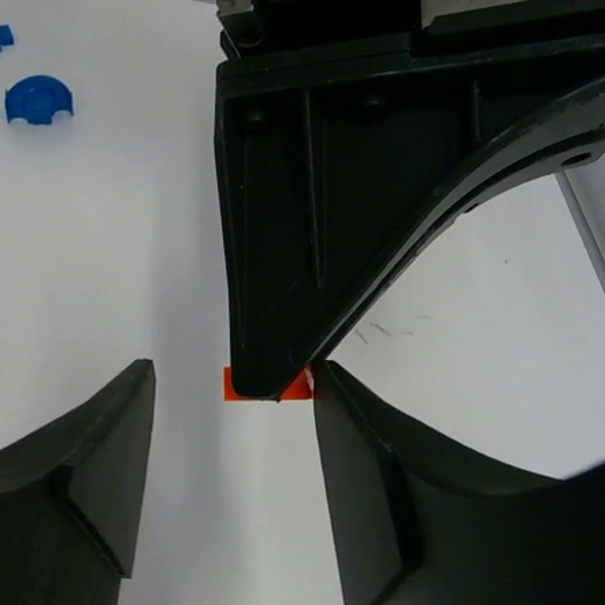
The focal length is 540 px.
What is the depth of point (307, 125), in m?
0.131
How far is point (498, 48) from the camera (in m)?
0.116
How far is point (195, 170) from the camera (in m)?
0.417
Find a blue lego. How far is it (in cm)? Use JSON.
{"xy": [36, 96], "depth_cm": 38.9}
